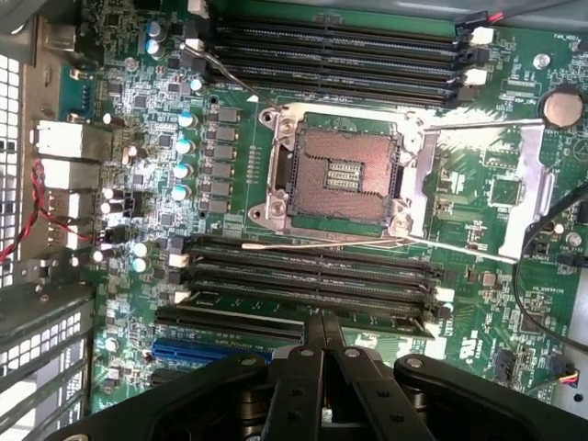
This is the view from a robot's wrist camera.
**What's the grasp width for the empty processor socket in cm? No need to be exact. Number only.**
6

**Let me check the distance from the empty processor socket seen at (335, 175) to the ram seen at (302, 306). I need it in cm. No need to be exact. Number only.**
8

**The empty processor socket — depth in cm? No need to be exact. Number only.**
21

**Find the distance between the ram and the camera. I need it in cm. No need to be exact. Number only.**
21

